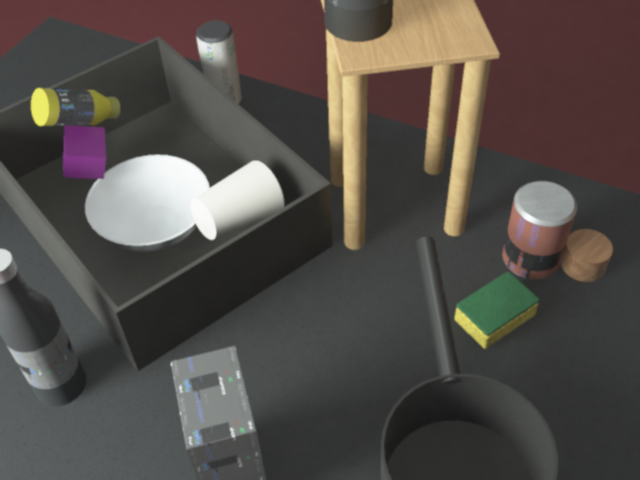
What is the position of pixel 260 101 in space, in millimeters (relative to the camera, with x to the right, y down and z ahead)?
(-94, -219, 1286)

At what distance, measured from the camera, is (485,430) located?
903 mm

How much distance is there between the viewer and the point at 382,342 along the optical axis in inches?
38.84

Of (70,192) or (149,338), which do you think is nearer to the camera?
(149,338)

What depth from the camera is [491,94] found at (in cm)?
250.4

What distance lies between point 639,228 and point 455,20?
40.4 centimetres

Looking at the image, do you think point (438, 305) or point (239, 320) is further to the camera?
point (239, 320)

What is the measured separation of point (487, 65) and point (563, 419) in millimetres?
402

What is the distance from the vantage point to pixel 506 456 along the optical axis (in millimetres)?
882

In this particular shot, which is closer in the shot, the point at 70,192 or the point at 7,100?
the point at 70,192

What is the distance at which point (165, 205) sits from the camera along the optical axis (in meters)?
1.14

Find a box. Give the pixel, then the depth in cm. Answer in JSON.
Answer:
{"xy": [217, 417], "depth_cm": 74.1}

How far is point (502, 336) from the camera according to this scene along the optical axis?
0.98m

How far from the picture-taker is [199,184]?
111.0 cm

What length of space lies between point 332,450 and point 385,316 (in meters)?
0.19

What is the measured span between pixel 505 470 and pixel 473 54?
0.45 metres

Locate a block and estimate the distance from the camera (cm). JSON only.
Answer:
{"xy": [84, 152], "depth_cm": 107.5}

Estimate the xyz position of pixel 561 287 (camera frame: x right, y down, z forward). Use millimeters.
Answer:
(306, 60, 1032)

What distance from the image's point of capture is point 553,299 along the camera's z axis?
1.02 m
